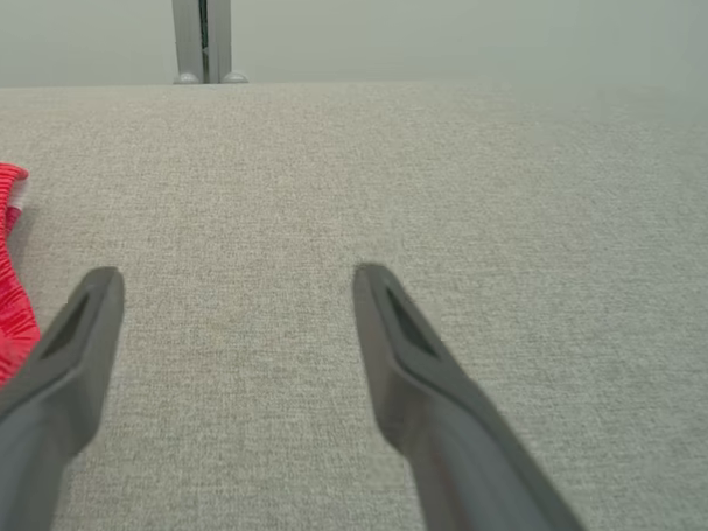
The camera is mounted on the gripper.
At what distance from the camera does the spot at [607, 278] appear? 28.6 centimetres
Which has the larger distance to the camera, the spot at [658, 260] or the spot at [702, 398]? The spot at [658, 260]
Roughly how much farther back than the spot at [597, 333] is the spot at [287, 174]? 6.3 centimetres
For this image, determine the depth of the spot at [228, 437]. 19.6 centimetres
How far would I have to move to get from the spot at [658, 260] to the spot at [659, 279] in a straight line? 1.5 centimetres
Report the depth value at the spot at [659, 279]. 29.1 centimetres
I'd like to know the distance between the spot at [228, 437] and the spot at [607, 278]. 18.4 centimetres
